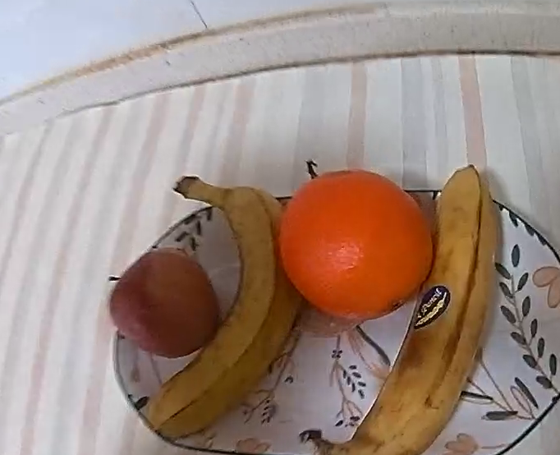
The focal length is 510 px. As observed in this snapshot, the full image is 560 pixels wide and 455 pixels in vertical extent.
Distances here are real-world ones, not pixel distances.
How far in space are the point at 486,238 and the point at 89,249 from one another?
30.3 centimetres

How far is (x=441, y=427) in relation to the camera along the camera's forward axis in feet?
0.74

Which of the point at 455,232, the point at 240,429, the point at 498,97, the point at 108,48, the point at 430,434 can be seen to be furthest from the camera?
the point at 108,48

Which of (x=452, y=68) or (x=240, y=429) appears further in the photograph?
(x=452, y=68)

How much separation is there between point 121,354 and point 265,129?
0.660ft

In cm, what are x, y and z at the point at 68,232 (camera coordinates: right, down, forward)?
(-18.4, -0.3, 41.8)

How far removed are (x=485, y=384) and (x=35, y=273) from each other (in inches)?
14.50

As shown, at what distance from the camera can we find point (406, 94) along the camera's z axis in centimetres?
37.4

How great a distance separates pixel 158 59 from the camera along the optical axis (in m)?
0.43

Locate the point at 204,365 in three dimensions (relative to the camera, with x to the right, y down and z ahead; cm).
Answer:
(-4.4, 7.7, 27.7)

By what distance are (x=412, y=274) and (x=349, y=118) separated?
0.567 feet

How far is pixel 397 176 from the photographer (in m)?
0.34

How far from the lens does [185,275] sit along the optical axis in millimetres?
285

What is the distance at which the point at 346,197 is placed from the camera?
251 mm

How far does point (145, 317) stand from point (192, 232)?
0.09m

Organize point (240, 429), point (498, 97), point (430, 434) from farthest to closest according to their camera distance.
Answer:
1. point (498, 97)
2. point (240, 429)
3. point (430, 434)

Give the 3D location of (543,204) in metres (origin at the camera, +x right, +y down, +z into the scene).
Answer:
(0.170, -0.022, 0.302)

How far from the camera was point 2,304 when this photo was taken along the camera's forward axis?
1.346 ft

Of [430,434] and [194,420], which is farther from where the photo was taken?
[194,420]

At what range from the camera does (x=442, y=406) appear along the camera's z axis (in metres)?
0.22

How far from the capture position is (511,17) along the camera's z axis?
13.34 inches

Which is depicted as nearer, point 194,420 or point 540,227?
point 194,420

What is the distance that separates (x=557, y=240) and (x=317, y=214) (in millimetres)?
160
